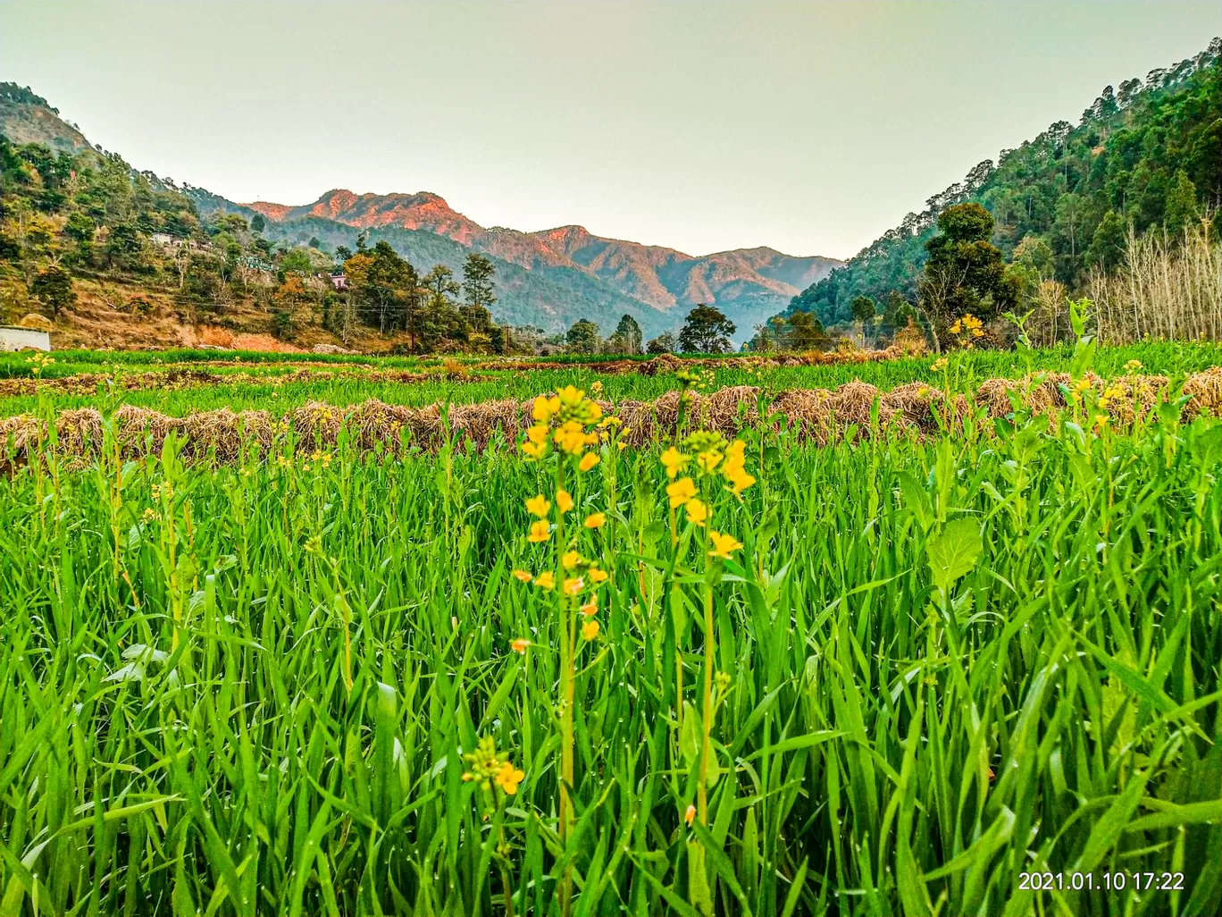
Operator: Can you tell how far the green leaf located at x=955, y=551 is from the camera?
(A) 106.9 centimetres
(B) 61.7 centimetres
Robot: A
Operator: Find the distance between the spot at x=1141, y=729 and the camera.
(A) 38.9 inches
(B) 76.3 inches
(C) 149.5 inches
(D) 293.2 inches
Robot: A
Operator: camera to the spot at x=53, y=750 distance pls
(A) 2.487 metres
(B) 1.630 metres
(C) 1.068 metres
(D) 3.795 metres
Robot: C
